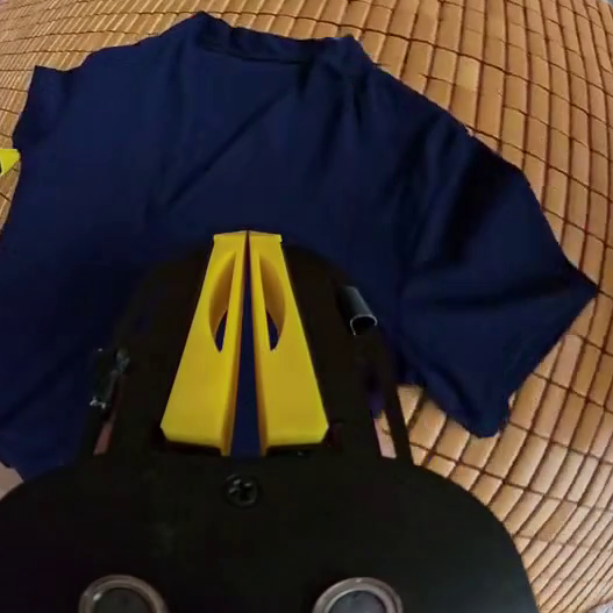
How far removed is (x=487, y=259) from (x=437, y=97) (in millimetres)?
146

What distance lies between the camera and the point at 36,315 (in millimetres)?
276

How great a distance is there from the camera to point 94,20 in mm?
297

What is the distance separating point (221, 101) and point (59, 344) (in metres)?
0.29

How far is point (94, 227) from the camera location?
0.892 feet

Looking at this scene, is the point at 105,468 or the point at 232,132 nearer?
the point at 105,468

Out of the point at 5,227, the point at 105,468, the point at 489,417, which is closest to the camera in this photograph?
the point at 105,468

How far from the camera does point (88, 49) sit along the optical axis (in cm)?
29.3

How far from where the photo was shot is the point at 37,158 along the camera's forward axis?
277 mm

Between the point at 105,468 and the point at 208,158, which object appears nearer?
the point at 105,468

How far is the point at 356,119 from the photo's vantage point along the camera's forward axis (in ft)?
0.81

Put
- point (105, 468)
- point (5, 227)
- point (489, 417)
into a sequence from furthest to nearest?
point (5, 227), point (489, 417), point (105, 468)

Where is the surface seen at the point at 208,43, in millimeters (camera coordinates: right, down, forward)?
(-95, -276, 261)

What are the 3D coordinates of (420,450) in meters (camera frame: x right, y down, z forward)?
(0.087, 0.109, 0.234)

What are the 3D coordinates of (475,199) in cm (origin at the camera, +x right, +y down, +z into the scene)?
(13.1, -7.4, 22.6)

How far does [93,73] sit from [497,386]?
0.51 m

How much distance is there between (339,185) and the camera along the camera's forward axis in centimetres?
24.9

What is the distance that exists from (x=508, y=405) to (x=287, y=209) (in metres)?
0.23

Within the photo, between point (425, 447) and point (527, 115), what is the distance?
287mm

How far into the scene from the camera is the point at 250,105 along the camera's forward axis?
26.1 centimetres

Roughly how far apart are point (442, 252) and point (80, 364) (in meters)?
0.33

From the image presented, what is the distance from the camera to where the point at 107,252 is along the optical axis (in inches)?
10.62

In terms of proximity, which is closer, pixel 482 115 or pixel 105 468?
pixel 105 468
